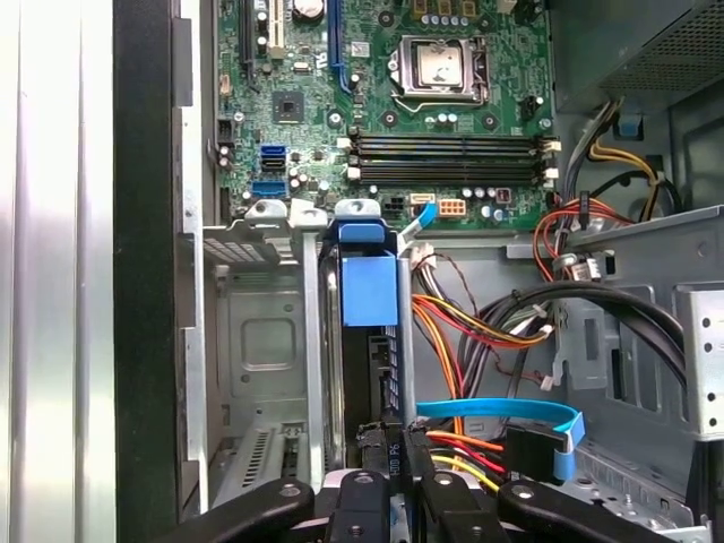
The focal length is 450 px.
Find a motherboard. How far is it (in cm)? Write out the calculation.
Location: (405, 104)
Endpoints: (217, 114), (551, 114)
Apparent size = 551 - 217 = 334 px
Real size: about 24.9 cm
Depth = focal length * real size / apparent size = 450 * 24.9 / 334 = 33.5 cm
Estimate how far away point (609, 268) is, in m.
0.286
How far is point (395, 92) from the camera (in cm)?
32.7
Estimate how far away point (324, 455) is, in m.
0.172
